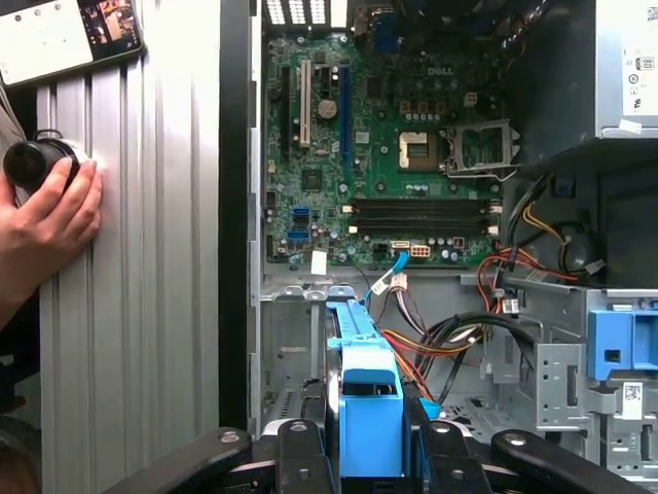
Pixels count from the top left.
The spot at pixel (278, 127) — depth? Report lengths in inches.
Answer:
Its depth is about 16.7 in.
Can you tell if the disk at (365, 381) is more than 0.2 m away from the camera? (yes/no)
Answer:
no
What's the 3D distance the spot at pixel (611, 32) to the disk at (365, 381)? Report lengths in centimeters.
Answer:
I get 30.4 cm.
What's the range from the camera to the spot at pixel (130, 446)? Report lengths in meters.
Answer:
Somewhere near 0.442 m.
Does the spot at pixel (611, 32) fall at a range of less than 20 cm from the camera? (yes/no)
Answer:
no
